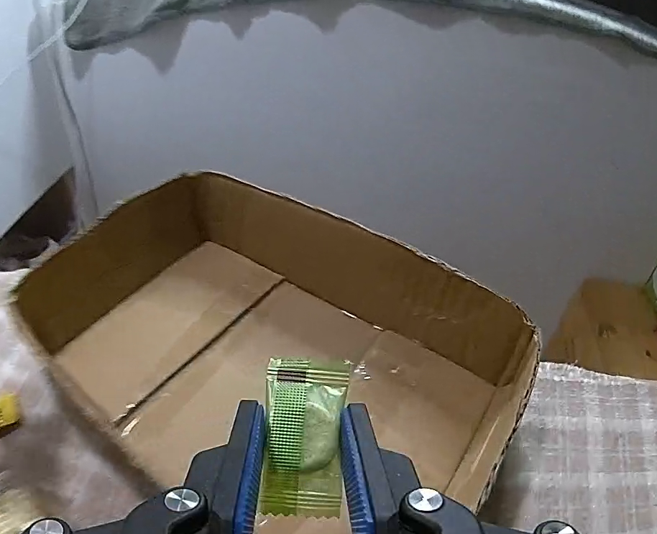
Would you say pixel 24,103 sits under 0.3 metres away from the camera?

No

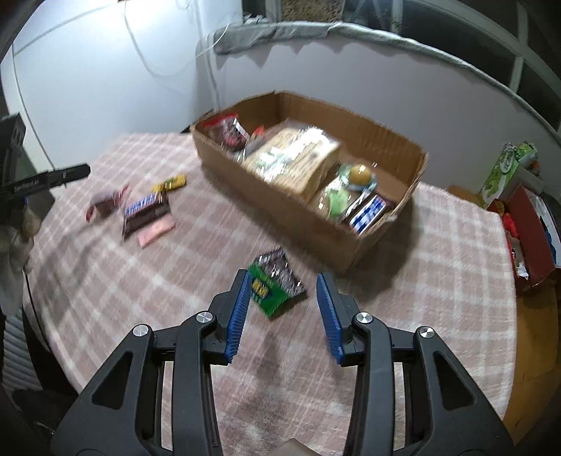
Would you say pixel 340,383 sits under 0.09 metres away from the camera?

No

